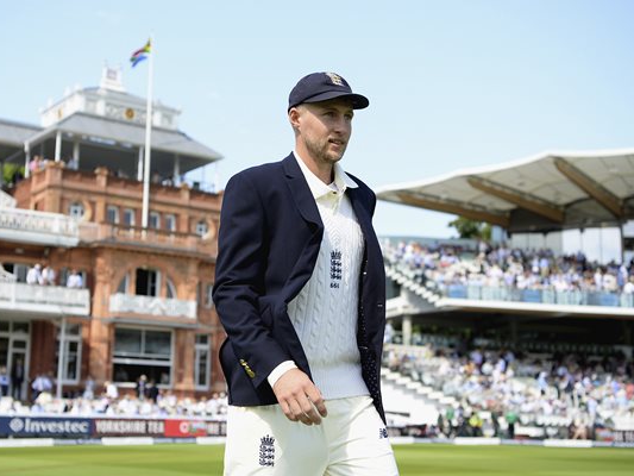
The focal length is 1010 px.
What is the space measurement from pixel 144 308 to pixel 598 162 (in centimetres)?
2166

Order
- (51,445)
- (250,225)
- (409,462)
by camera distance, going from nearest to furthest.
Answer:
1. (250,225)
2. (409,462)
3. (51,445)

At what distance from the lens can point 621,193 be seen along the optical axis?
50606mm

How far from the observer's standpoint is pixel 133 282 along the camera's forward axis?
4693cm

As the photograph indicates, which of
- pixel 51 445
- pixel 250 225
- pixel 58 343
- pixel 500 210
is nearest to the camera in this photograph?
pixel 250 225

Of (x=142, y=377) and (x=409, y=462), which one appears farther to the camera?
(x=142, y=377)

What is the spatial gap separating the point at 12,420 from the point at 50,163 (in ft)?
70.6

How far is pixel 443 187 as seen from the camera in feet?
166

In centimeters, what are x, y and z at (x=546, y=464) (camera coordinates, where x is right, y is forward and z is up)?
(492, 2161, -485)

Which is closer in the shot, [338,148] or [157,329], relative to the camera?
[338,148]

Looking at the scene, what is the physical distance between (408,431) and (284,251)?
32.5 m

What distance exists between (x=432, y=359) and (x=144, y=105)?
2160cm

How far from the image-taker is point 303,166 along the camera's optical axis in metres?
4.39

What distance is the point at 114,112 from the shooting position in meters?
52.4

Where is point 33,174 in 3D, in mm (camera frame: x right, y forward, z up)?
(-13781, 48880, 3098)

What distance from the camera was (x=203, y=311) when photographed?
48891 mm

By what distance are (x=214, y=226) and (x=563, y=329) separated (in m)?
18.8

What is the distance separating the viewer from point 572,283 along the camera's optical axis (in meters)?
45.7

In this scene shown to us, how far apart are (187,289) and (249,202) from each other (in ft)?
146

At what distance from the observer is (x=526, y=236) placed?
181ft

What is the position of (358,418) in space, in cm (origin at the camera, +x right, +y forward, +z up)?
(17, 418, -75)

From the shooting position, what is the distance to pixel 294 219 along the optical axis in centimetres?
417

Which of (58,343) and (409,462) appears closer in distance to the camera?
(409,462)
